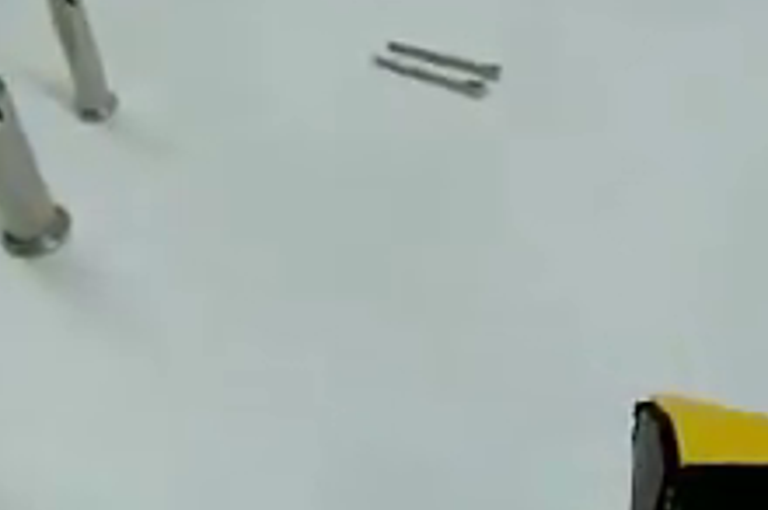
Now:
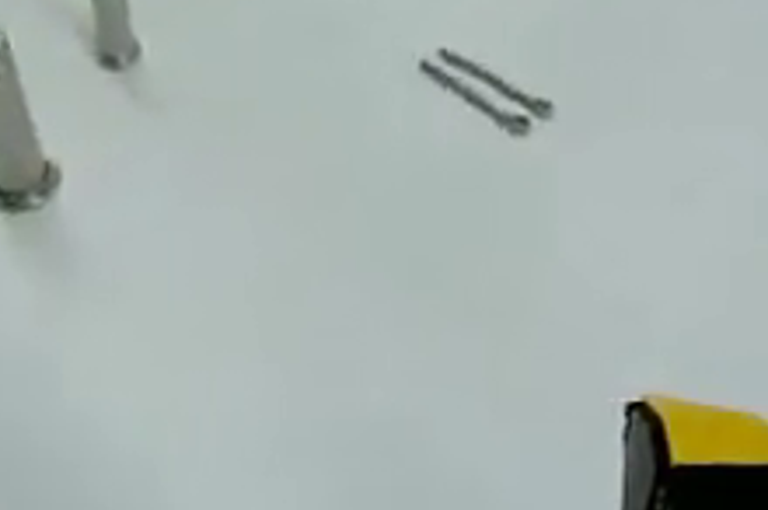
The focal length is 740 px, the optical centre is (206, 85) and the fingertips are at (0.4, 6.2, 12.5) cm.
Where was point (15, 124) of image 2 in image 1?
[23, 167]
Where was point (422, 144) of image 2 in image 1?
[388, 131]
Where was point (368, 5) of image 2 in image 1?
[313, 21]
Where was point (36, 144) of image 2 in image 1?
[44, 189]
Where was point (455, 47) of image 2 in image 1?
[403, 39]
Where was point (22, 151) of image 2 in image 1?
[32, 197]
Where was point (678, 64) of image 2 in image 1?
[607, 13]
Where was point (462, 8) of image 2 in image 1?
[400, 8]
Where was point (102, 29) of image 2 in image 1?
[80, 85]
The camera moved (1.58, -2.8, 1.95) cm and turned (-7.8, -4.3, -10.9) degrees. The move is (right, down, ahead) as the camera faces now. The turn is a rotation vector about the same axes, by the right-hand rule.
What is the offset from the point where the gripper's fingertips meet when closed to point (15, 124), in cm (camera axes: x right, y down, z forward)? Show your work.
In image 1: (23, 167)
Lens distortion: small
With the camera's turn undone = (23, 167) rotated by (7.8, 4.3, 10.9) degrees = (79, 36)
Parallax in y = 36 - 124 = -88 px
Pixels from centre = 36 - 85 = -49 px
Depth = (focal length * move down - pixels from centre * move ahead) / parallax = (740 * (-2.8) - (-49) * 1.95) / (-88) = (-2072 - (-95.55)) / (-88) = -1976.45 / (-88) = 22.5 cm
Right of the camera = (x - centre x) * depth / focal length = (15 - 206) * 22.5 / 740 = -5.8 cm
Down from the camera = (y - centre y) * depth / focal length = (124 - 85) * 22.5 / 740 = 1.2 cm
From the fingertips = (right, down, depth) - fingertips = (-5.8, 1.2, 22.5) - (0.4, 6.2, 12.5) = (-6.2, -5.0, 10.0) cm
Between the fingers? no
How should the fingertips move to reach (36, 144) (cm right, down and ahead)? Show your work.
In image 1: (44, 189)
Lens distortion: small
With the camera's turn undone = (44, 189) rotated by (7.8, 4.3, 10.9) degrees = (95, 61)
Parallax in y = 61 - 144 = -83 px
Pixels from centre = 61 - 85 = -24 px
Depth = (focal length * move down - pixels from centre * move ahead) / parallax = (740 * (-2.8) - (-24) * 1.95) / (-83) = (-2072 - (-46.8)) / (-83) = -2025.2 / (-83) = 24.4 cm
Right of the camera = (x - centre x) * depth / focal length = (36 - 206) * 24.4 / 740 = -5.6 cm
Down from the camera = (y - centre y) * depth / focal length = (144 - 85) * 24.4 / 740 = 1.9 cm
From the fingertips = (right, down, depth) - fingertips = (-5.6, 1.9, 24.4) - (0.4, 6.2, 12.5) = (-6.0, -4.3, 11.9) cm
Between the fingers? no
